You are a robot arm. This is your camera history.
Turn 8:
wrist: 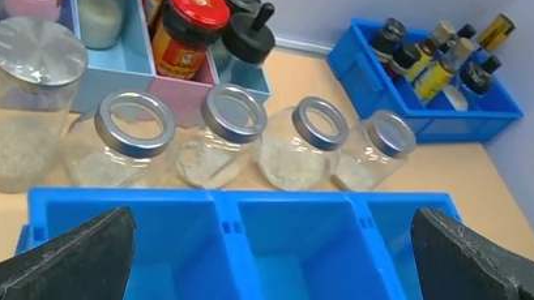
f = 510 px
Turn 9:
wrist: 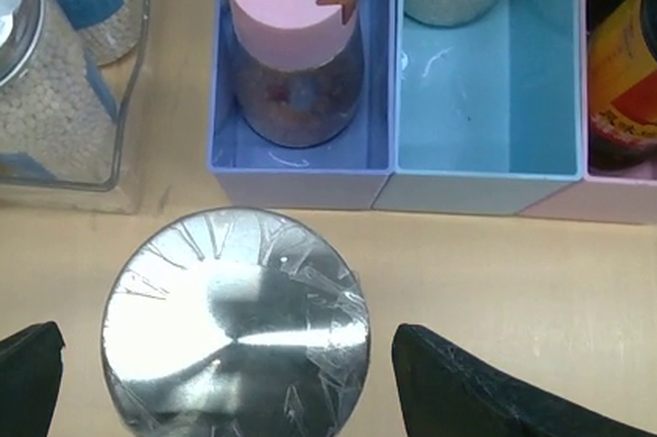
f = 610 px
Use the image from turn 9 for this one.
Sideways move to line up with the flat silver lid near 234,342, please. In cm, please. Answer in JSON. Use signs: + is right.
{"right_cm": 0.2}
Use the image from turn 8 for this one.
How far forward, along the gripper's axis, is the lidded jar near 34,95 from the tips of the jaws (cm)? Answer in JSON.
{"answer_cm": 18.8}
